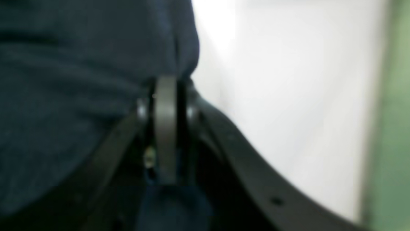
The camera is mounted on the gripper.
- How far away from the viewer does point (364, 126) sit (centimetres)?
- Approximately 23.7 centimetres
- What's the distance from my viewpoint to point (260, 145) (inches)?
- Approximately 7.6 inches
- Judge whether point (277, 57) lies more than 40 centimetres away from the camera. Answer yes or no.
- No
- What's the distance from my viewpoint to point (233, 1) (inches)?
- Approximately 7.1 inches
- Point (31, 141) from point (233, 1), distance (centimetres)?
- Approximately 15.3 centimetres
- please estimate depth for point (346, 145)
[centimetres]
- Approximately 22.9 centimetres
